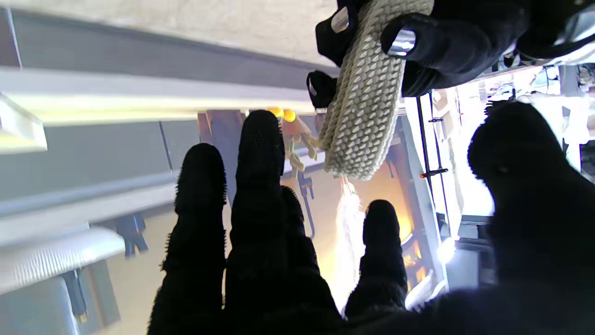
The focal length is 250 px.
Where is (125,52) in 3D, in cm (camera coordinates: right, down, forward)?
(-26.9, -18.0, 39.4)

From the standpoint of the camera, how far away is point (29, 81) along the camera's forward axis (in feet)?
1.018

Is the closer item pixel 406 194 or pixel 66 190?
pixel 66 190

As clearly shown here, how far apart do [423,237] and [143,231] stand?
1.079 meters

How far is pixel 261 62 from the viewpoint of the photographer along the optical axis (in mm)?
587

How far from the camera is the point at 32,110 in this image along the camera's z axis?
307 mm

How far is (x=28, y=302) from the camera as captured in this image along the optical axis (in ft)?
0.899

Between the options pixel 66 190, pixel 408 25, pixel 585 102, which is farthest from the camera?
pixel 585 102

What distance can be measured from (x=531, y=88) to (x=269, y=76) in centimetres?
278.9

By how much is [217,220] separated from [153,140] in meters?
0.357

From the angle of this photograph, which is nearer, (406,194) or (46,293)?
(46,293)

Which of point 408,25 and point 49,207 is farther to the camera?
point 49,207

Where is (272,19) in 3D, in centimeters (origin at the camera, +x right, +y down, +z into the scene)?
(-4.3, -25.9, 44.5)

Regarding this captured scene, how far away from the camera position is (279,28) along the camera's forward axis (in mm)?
484

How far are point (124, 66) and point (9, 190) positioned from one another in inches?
8.64

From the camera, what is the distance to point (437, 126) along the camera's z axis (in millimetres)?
1970

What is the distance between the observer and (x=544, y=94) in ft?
6.535

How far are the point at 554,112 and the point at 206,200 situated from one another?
304.6cm

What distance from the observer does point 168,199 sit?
15.49 inches

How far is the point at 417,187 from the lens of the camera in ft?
3.686

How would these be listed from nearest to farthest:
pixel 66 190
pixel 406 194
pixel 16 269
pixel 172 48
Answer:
pixel 16 269 → pixel 66 190 → pixel 172 48 → pixel 406 194

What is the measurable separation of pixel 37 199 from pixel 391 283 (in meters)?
0.393

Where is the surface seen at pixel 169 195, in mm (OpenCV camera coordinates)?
(-199, 44, 395)
